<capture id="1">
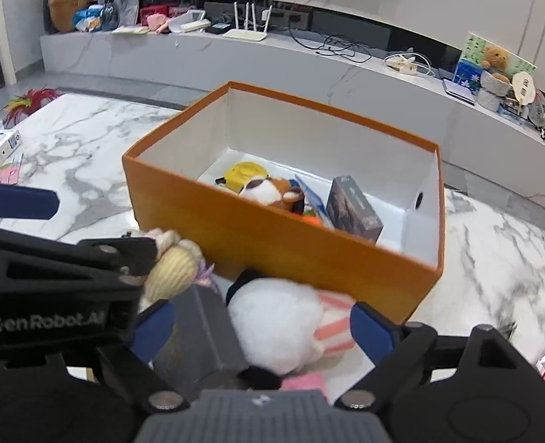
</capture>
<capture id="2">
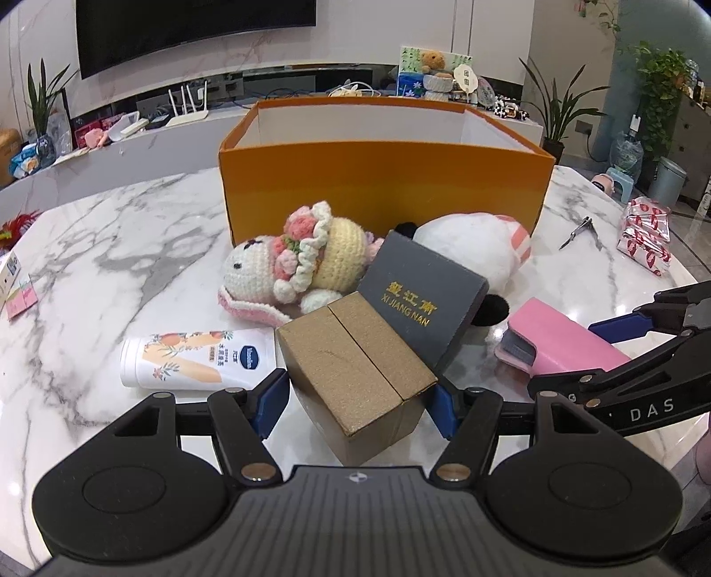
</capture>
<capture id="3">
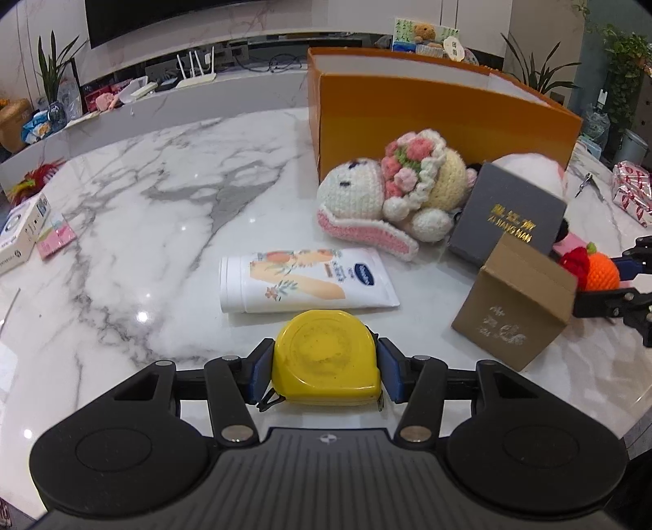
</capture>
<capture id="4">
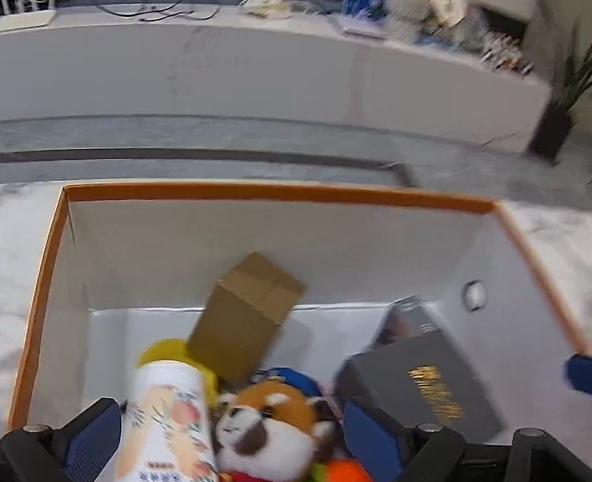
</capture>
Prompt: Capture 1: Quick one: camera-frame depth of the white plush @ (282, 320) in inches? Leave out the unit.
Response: 9.4

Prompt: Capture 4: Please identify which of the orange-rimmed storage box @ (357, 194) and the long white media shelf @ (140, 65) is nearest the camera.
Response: orange-rimmed storage box

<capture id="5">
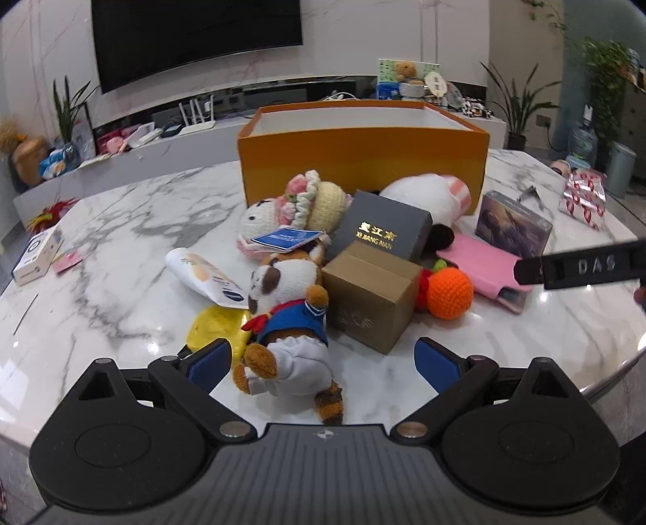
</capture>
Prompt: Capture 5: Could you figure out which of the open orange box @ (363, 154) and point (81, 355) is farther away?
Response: open orange box @ (363, 154)

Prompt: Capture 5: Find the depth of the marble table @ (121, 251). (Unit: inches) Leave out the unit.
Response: 13.8

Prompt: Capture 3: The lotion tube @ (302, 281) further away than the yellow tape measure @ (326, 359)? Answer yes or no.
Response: yes

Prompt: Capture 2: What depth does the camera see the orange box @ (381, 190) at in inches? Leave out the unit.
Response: 10.2

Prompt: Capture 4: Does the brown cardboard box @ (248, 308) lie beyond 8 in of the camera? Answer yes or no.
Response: yes

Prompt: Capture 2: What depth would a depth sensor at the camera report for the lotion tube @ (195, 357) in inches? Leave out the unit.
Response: 7.9

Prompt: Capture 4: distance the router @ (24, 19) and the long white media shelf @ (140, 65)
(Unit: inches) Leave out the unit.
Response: 16.3

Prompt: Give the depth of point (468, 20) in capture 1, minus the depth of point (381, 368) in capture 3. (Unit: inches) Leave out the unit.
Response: 38.2

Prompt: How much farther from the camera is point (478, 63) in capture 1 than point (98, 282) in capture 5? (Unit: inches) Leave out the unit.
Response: 35.0

